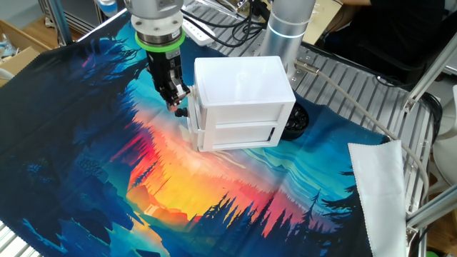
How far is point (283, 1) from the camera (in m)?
0.945
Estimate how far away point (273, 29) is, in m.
1.025
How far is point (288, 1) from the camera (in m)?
0.935
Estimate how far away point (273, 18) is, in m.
1.003
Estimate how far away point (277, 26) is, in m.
1.006
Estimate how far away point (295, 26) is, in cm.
98.5
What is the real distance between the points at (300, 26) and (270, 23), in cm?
9.8
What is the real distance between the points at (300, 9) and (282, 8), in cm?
5.4
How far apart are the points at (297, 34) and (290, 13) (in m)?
0.083
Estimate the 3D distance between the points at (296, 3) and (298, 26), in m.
0.075
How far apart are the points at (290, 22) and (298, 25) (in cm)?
2.8
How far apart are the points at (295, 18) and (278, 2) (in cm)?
7.1
